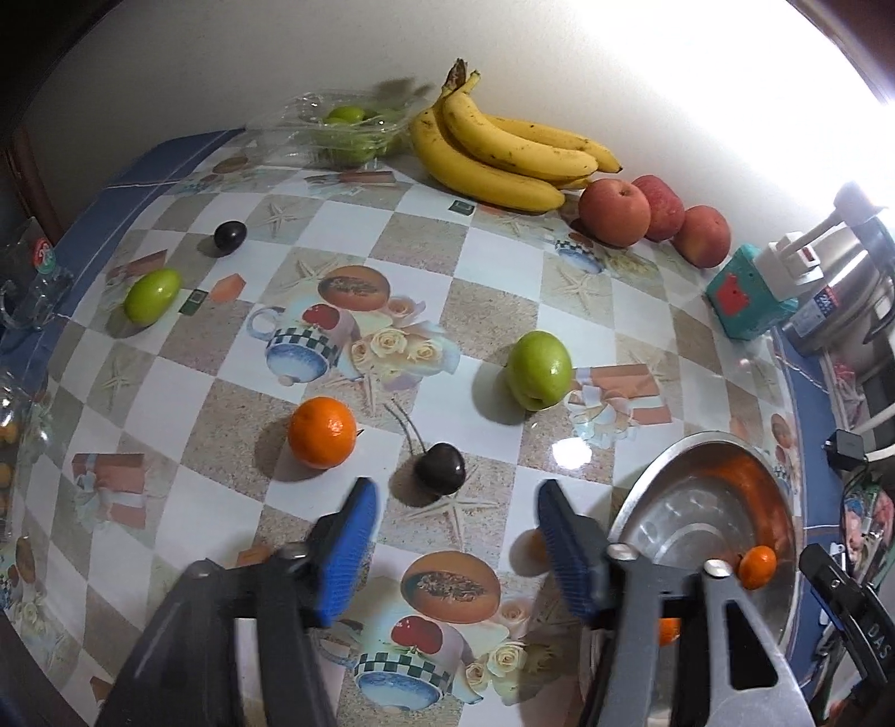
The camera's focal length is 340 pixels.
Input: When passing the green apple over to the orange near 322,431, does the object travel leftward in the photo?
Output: Yes.
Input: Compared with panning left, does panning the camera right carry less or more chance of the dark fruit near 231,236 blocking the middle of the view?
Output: Less.
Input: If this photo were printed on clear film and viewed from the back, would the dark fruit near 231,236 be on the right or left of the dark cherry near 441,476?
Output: Right.
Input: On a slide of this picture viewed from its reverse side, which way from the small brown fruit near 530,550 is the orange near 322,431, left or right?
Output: Right.
